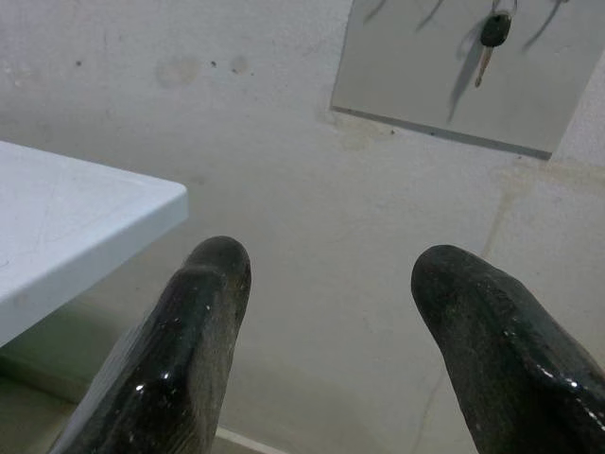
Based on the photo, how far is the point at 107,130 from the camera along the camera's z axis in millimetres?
668

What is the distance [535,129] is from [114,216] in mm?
524

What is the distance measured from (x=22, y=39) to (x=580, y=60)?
825 mm

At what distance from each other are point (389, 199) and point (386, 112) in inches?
5.00

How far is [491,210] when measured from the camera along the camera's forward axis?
54.1 centimetres

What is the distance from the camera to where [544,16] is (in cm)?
43.6

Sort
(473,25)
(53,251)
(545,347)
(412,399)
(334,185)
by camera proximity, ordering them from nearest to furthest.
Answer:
(545,347), (53,251), (473,25), (334,185), (412,399)

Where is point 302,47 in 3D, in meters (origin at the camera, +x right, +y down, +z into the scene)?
(0.000, -0.245, 0.531)

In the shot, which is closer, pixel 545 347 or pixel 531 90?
pixel 545 347

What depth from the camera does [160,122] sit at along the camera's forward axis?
638mm

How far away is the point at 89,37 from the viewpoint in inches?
23.93

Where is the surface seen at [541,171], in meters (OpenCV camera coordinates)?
(0.315, -0.070, 0.504)

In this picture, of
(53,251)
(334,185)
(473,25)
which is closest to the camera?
(53,251)

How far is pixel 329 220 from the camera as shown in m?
0.618

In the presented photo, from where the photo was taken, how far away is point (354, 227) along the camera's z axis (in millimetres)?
610

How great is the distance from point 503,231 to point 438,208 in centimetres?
9.7

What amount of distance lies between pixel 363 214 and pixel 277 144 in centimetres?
17.1

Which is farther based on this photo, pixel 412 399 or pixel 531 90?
pixel 412 399

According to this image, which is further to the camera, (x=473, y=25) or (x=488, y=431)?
(x=473, y=25)

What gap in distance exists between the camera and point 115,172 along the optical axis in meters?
0.537

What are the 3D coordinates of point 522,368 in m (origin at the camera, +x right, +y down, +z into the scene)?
(0.035, 0.023, 0.060)

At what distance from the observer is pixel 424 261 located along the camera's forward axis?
9.9 cm

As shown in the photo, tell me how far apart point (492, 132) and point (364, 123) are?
16.8cm
